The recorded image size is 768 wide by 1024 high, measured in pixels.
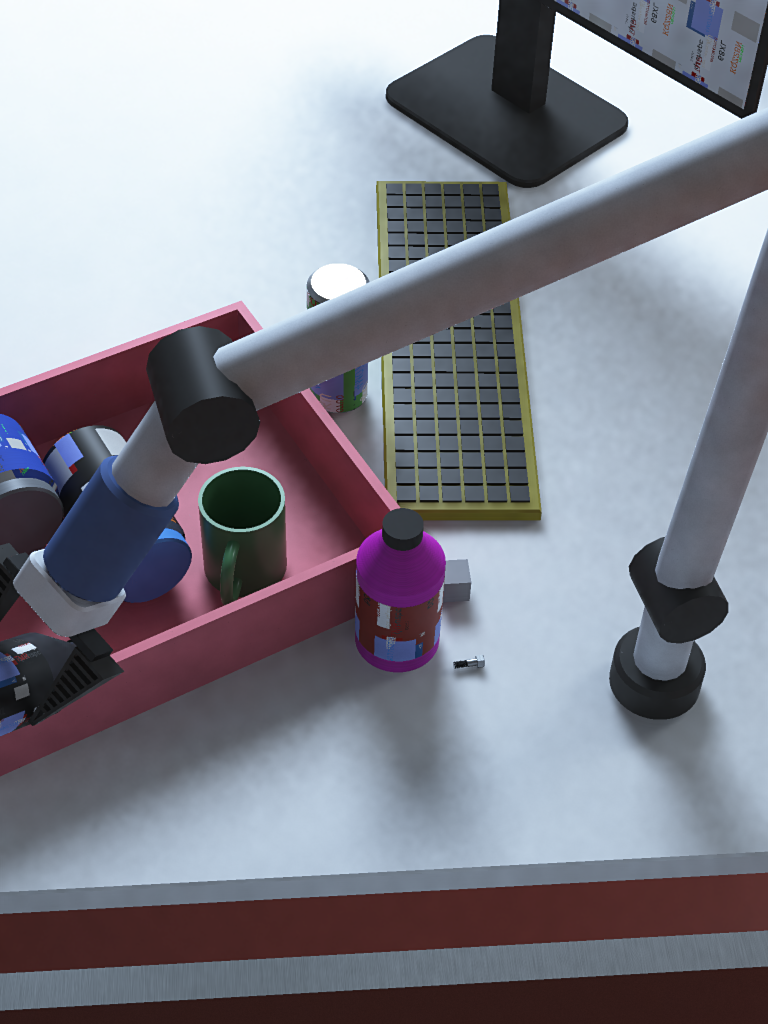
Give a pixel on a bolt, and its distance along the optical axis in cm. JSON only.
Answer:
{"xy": [470, 662], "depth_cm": 132.2}

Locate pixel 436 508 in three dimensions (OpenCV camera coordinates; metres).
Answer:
(0.044, -0.003, 1.414)

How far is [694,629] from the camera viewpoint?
1.221 metres

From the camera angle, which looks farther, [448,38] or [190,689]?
[448,38]

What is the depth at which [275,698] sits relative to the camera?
1.304 metres

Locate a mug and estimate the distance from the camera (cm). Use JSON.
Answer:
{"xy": [242, 550], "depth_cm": 131.8}

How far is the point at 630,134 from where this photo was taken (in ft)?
5.819

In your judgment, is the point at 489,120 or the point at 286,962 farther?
the point at 489,120

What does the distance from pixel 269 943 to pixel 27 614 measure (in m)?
0.799

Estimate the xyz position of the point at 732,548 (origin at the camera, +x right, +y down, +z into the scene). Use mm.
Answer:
(289, 30, 1412)

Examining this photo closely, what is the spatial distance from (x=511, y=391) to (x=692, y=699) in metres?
0.347

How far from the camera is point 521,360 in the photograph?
5.023ft

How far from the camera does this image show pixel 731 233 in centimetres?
167.4

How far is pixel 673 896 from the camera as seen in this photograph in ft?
6.751

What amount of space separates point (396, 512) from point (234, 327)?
0.326 meters

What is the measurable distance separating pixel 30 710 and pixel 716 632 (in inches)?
22.25

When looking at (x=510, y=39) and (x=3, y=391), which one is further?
(x=510, y=39)

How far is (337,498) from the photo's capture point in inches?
56.35

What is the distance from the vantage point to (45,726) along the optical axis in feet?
4.066
